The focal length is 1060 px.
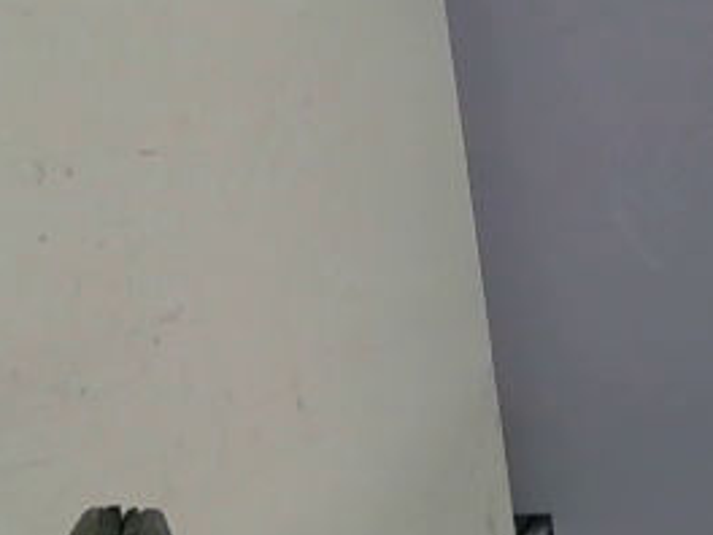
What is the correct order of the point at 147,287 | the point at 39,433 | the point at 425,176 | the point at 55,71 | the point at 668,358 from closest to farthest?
the point at 39,433, the point at 55,71, the point at 147,287, the point at 425,176, the point at 668,358

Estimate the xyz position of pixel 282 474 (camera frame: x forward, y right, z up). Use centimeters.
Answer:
(43.4, -3.1, -8.6)

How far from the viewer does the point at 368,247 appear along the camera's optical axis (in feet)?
1.814

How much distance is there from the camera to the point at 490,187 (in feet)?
2.578

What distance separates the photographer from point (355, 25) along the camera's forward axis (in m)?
0.573

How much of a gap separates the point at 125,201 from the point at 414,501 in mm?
290

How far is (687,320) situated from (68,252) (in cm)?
53.6

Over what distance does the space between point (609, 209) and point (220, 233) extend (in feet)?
1.371

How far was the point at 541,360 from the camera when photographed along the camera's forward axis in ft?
2.596

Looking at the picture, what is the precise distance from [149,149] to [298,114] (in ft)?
0.437

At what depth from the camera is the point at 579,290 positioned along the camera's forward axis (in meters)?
0.775

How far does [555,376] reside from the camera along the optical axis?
790 millimetres

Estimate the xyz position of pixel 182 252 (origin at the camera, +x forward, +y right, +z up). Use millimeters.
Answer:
(382, -64, 5)

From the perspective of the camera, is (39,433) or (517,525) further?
(517,525)

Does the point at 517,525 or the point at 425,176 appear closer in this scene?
the point at 425,176

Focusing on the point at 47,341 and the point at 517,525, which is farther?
the point at 517,525

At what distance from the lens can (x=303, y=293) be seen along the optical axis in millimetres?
475

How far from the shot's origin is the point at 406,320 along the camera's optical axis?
0.593 meters

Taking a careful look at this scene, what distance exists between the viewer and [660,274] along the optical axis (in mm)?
756

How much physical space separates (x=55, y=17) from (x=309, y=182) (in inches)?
7.23

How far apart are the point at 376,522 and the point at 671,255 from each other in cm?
33.2

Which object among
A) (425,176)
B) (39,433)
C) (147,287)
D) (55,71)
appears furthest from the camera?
(425,176)

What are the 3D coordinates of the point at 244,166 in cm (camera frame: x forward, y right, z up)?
(43.5, -4.7, 4.1)
